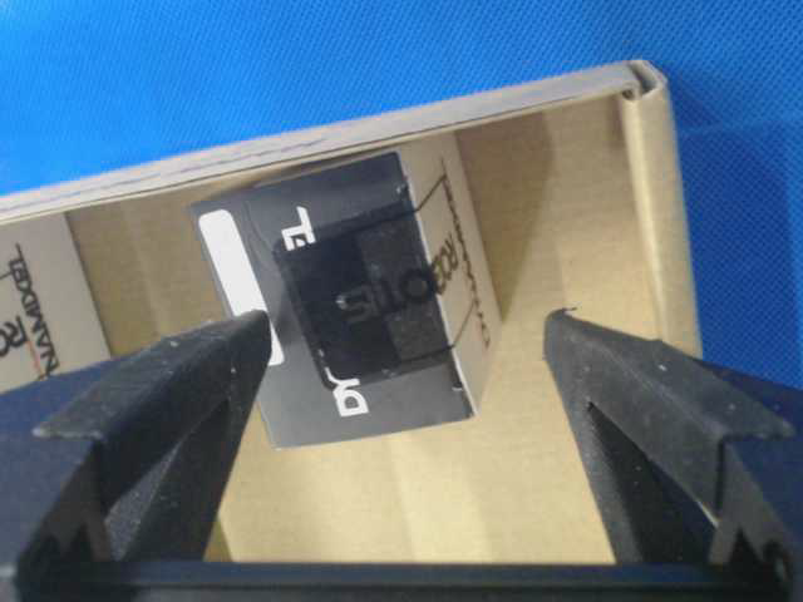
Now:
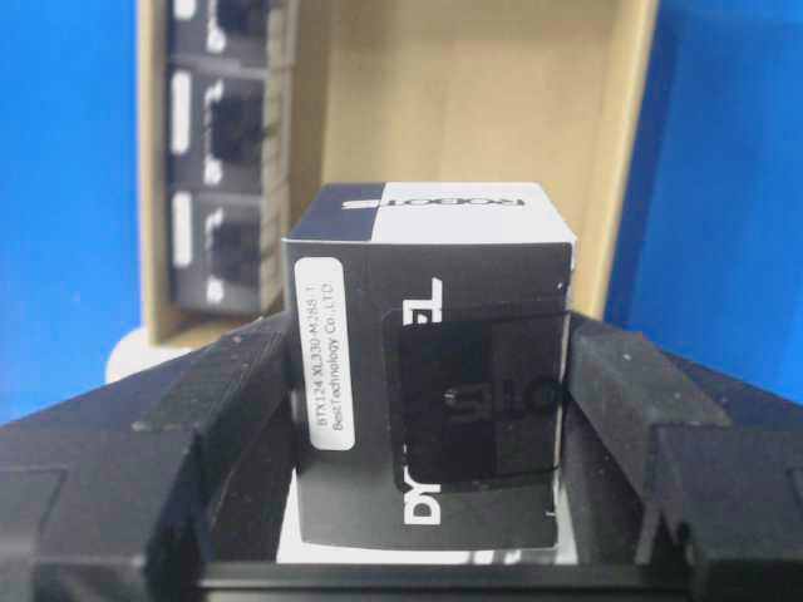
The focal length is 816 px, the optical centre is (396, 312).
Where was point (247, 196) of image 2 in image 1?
out of view
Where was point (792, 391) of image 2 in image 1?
out of view
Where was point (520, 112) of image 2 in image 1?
[509, 381]
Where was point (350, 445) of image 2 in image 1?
moved
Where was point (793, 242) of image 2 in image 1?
out of view
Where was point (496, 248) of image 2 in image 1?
moved
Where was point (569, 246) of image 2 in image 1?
moved
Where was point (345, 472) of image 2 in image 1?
moved
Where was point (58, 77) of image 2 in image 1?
out of view
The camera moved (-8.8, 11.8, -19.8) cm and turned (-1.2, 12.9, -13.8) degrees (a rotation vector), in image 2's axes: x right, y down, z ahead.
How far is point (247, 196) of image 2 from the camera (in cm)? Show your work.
Match in image 1: out of view, so can't triangulate
Depth by eye ≈ 39.6 cm
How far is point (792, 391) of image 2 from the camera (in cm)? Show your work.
Match in image 1: out of view, so can't triangulate
Depth by eye ≈ 45.3 cm
